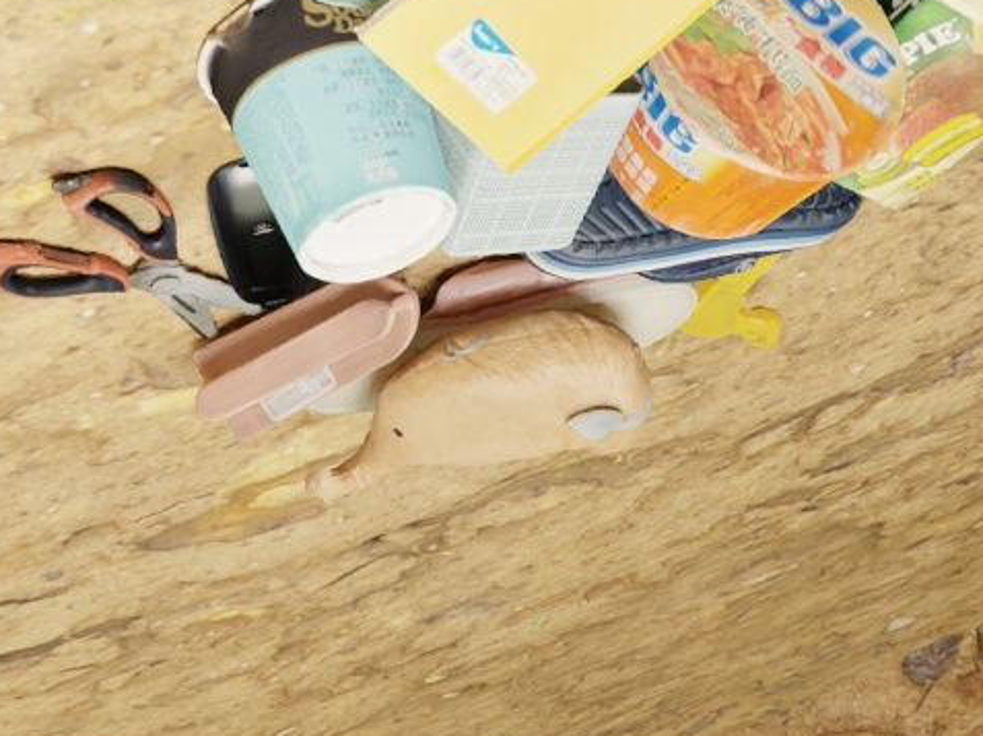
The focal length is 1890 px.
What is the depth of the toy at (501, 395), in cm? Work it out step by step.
Edge pixels: (306, 480), (650, 412)
Actual size across the line of sight ~ 21.9 cm
Apparent size = sqrt((650 - 306)**2 + (480 - 412)**2) = 351 px
Distance = focal length * actual size / apparent size = 1890 * 21.9 / 351 = 117.9 cm
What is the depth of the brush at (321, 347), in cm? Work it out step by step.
Edge pixels: (195, 406), (417, 295)
Actual size across the line of sight ~ 15.0 cm
Apparent size = sqrt((417 - 195)**2 + (406 - 295)**2) = 248 px
Distance = focal length * actual size / apparent size = 1890 * 15.0 / 248 = 114.3 cm
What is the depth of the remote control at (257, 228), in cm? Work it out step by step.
Edge pixels: (210, 175), (290, 303)
Actual size across the line of sight ~ 8.5 cm
Apparent size = sqrt((290 - 210)**2 + (303 - 175)**2) = 151 px
Distance = focal length * actual size / apparent size = 1890 * 8.5 / 151 = 106.4 cm
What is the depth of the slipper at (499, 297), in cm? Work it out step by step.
Edge pixels: (316, 403), (691, 314)
Actual size across the line of sight ~ 25.2 cm
Apparent size = sqrt((691 - 316)**2 + (403 - 314)**2) = 385 px
Distance = focal length * actual size / apparent size = 1890 * 25.2 / 385 = 123.7 cm
